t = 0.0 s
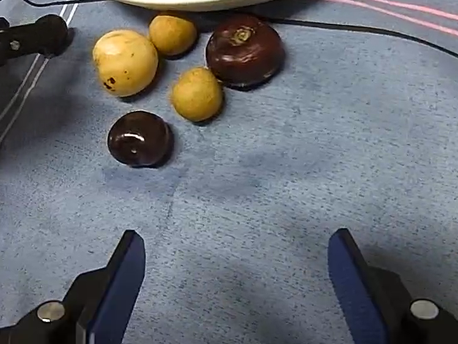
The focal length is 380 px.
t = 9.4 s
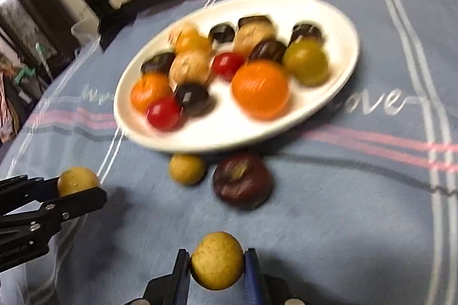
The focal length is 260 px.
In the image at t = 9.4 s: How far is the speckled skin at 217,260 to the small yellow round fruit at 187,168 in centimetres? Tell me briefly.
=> 9.9 centimetres
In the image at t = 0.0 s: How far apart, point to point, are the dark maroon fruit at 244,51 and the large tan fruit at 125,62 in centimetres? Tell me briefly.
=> My estimate is 6.6 centimetres.
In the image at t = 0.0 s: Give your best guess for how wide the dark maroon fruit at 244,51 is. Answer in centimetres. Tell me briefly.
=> Close to 4.0 centimetres.
